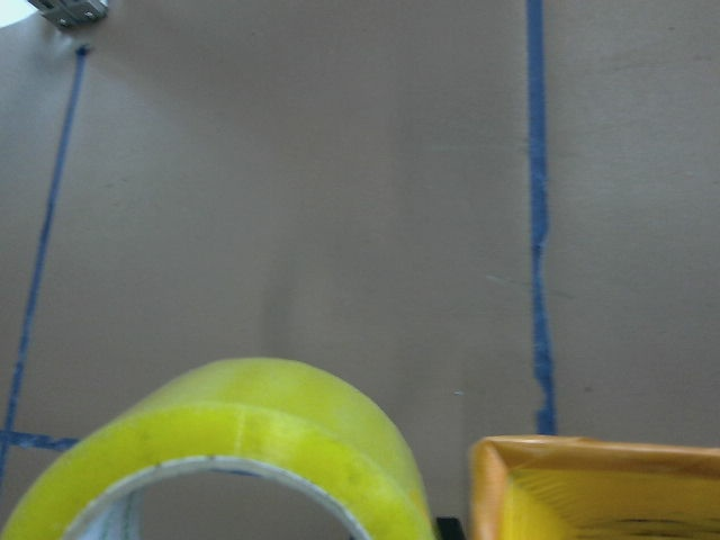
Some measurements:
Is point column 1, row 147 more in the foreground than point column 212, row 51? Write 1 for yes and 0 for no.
0
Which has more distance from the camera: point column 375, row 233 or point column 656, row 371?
point column 375, row 233
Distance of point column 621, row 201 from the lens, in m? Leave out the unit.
0.289
